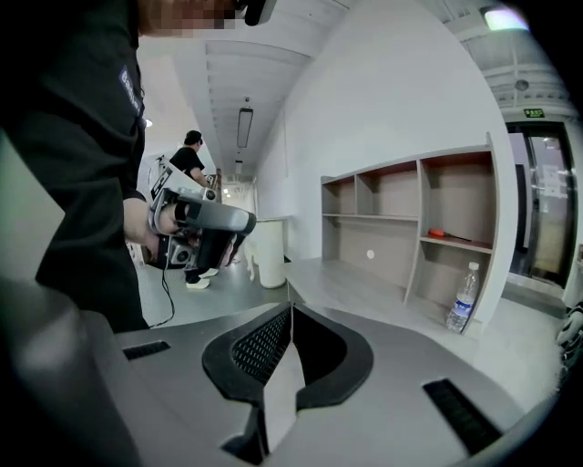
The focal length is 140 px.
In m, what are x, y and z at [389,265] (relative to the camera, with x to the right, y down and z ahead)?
(0.493, 0.162, 0.604)

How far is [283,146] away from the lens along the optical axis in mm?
1731

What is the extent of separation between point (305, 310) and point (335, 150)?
1.063 meters

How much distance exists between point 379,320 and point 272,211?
7.758ft

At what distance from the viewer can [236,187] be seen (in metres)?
4.116

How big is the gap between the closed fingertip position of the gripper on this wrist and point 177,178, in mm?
213

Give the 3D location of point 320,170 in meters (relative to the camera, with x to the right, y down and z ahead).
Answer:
(0.234, -0.534, 1.078)

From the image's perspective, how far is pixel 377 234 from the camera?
26.01 inches

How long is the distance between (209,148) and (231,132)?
2.146ft

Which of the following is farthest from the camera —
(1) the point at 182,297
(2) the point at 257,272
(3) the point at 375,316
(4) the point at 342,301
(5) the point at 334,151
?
(2) the point at 257,272

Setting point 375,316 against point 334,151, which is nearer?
point 375,316

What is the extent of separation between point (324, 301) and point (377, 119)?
36.22 inches

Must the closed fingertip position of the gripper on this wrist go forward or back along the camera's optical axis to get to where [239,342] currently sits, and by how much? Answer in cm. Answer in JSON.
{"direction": "back", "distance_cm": 5.0}

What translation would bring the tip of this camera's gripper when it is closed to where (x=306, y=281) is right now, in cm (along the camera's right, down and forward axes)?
(8.1, 19.2, 58.1)

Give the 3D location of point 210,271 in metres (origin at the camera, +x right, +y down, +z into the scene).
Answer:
(-1.056, 0.486, 1.605)

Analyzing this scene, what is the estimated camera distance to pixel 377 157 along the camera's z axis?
0.591m

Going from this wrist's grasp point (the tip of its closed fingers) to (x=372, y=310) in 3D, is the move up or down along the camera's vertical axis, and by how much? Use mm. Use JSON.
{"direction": "down", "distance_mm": 226}

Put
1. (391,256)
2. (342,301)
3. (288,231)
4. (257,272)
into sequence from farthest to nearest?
(288,231)
(257,272)
(391,256)
(342,301)

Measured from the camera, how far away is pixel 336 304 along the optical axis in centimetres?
48.7

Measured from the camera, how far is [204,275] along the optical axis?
4.970 ft

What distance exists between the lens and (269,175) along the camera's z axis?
8.393 feet

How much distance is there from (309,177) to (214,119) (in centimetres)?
209.5

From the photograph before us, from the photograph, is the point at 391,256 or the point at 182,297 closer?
the point at 391,256

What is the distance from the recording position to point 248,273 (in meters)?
1.712

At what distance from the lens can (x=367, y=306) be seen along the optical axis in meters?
0.452

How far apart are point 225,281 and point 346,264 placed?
1.357 meters

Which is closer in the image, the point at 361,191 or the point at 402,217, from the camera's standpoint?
the point at 402,217
